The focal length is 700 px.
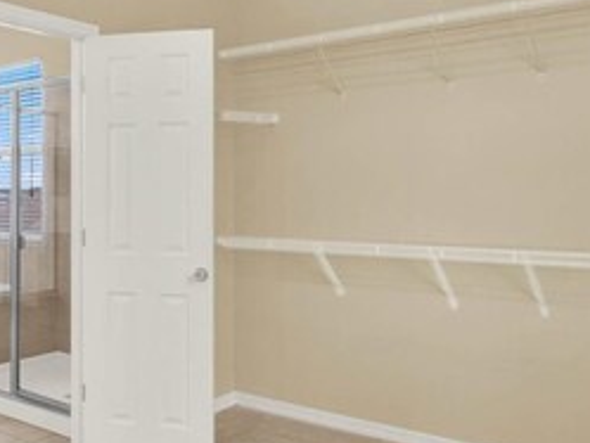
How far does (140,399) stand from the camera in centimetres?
345

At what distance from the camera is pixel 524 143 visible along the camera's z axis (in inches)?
146

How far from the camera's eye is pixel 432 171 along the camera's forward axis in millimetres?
3906

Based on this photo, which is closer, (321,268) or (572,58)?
(572,58)

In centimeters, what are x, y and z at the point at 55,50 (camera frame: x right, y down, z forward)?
(-170, -121, 471)

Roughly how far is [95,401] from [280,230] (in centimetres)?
153

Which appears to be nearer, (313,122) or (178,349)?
(178,349)

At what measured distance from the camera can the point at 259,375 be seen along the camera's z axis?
447 centimetres

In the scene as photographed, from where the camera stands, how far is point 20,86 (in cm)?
436

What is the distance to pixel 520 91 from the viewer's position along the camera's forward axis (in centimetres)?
370

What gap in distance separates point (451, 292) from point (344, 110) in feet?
3.79

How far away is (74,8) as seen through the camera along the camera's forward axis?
10.9ft

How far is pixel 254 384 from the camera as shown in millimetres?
4488

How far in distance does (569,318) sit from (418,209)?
869 mm

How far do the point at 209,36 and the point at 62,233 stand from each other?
1621 millimetres

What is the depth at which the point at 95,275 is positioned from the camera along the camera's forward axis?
3450 millimetres

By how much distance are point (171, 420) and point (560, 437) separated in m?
1.85

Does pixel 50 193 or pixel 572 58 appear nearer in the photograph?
pixel 572 58

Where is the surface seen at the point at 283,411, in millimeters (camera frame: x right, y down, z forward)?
(-103, 1150, 4384)

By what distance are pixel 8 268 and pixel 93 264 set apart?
129 cm

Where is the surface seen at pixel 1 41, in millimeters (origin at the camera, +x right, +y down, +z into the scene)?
(-2527, -1555, 5649)
